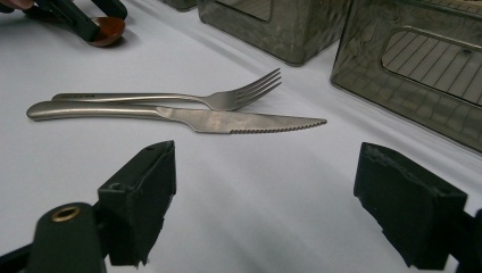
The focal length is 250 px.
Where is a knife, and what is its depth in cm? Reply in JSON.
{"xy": [208, 122], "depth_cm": 18.5}
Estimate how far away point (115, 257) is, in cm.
6.5
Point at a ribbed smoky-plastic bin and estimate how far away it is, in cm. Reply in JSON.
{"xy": [290, 27], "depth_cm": 20.6}
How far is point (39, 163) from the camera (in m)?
0.168
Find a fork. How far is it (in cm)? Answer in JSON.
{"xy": [226, 100], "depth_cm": 19.9}
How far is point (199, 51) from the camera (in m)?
0.252
